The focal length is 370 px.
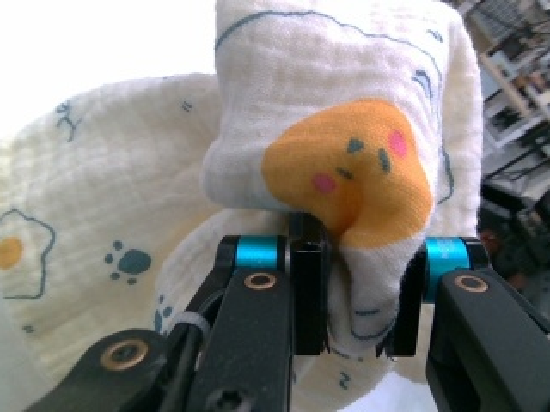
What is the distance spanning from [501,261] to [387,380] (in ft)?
0.448

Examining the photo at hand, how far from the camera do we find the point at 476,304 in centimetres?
6.3

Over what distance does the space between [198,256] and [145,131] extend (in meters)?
0.069

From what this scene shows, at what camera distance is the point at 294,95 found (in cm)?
8.6

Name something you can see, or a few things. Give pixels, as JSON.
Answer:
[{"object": "cloth", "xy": [200, 172]}]

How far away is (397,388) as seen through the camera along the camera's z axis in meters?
0.269

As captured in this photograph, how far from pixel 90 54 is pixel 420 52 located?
0.792ft

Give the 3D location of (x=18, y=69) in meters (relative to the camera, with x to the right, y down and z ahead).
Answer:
(-0.141, -0.076, 0.218)

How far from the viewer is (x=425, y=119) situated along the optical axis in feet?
0.269

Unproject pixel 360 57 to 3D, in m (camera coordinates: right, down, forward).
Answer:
(0.020, -0.034, 0.085)

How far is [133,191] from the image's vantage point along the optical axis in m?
0.149

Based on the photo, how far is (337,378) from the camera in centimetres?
10.3

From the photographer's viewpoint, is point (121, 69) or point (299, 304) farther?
point (121, 69)

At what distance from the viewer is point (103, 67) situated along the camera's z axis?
0.848 feet

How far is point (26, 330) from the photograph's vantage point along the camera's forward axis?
0.457 feet

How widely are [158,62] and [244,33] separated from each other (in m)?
0.237

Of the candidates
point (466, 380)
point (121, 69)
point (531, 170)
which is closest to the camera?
point (466, 380)

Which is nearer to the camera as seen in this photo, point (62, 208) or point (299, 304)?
point (299, 304)
